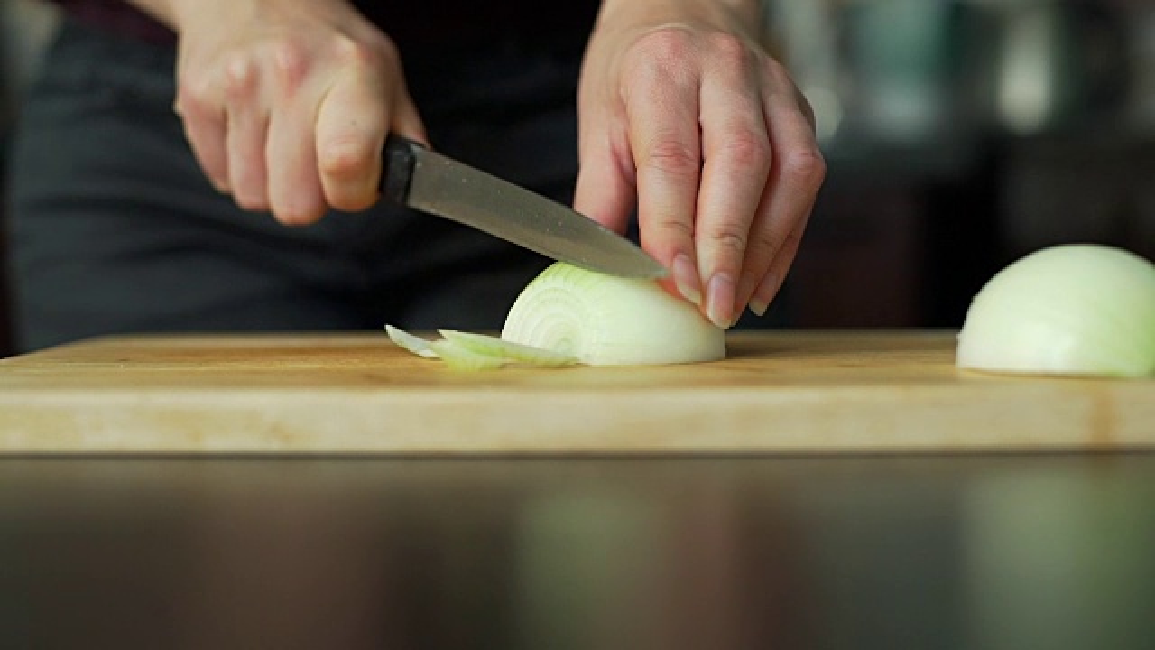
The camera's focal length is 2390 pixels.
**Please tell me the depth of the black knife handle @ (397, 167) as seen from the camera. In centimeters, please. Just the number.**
84.1

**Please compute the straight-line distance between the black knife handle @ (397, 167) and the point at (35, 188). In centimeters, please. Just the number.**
21.6

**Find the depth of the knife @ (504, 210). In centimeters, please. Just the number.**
83.5

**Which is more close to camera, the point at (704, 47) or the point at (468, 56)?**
point at (704, 47)

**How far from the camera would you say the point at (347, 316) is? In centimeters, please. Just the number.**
97.4

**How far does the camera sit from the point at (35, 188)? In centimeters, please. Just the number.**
98.5

